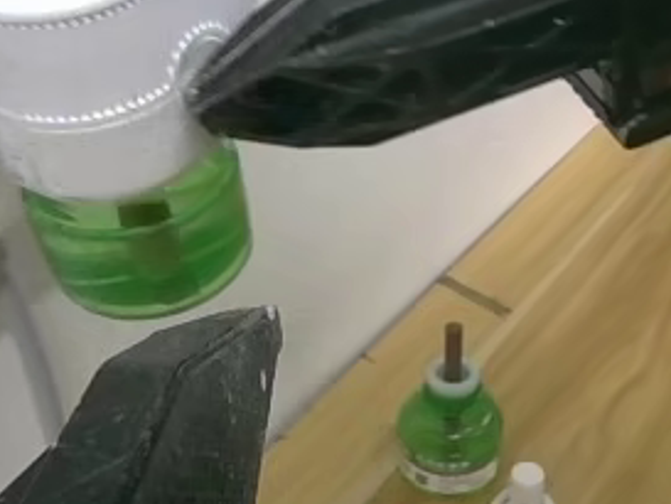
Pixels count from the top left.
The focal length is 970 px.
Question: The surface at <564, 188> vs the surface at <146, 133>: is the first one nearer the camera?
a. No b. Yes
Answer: a

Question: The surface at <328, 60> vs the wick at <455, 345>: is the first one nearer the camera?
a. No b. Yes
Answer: b

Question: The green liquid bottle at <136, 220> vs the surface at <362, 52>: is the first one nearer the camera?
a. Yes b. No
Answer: b

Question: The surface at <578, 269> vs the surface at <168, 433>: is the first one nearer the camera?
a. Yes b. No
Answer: b

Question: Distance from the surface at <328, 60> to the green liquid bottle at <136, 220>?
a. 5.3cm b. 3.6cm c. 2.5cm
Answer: a

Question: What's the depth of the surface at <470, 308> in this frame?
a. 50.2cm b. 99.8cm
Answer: a

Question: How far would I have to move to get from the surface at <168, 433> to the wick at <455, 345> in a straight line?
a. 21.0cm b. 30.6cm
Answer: b

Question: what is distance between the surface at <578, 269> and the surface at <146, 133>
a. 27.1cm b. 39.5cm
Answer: b

